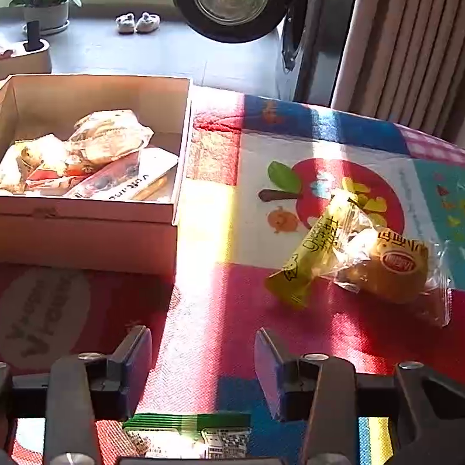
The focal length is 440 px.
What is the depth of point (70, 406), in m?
0.073
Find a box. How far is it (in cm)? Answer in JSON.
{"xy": [112, 236], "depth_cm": 29.7}
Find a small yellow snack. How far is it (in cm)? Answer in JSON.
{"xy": [313, 259], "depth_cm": 32.1}
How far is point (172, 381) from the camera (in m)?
0.261
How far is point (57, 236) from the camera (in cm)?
29.9
